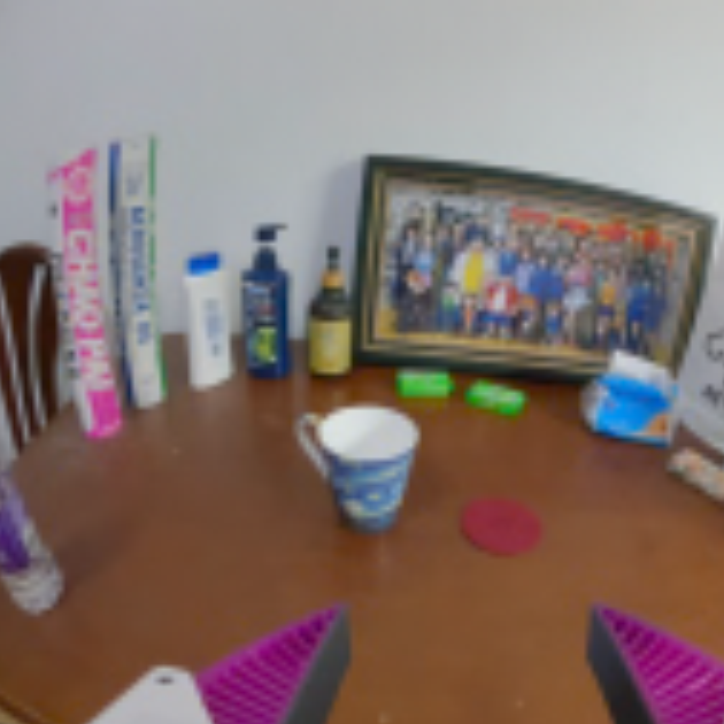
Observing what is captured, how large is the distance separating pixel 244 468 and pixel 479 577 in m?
0.31

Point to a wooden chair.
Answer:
(20, 336)

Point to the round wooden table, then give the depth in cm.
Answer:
[462,646], 36.8 cm

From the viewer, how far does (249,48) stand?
29.20 inches

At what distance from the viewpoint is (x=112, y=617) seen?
14.92 inches

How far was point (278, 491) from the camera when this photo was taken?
55.3 cm

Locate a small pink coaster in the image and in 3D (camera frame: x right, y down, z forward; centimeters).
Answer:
(502, 520), at (14.9, 17.1, 51.0)

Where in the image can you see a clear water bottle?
(2, 491)

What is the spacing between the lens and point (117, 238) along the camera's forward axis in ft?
1.99

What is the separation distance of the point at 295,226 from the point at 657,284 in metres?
0.64

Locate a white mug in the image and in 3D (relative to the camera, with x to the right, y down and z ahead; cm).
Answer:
(364, 462), at (0.1, 8.7, 43.4)

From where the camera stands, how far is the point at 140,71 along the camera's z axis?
76.8 cm

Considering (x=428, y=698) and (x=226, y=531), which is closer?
(x=428, y=698)

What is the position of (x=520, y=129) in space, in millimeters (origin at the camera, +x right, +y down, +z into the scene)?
(241, -398, 749)

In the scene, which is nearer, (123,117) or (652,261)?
(652,261)

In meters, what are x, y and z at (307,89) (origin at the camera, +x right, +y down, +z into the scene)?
(-0.117, -0.466, 0.766)

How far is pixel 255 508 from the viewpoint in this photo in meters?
0.53

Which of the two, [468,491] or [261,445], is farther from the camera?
[261,445]

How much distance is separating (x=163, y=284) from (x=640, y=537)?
3.005ft

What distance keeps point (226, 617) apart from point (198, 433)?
307 mm

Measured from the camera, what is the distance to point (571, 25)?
2.149ft

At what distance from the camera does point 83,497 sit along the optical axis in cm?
52.6
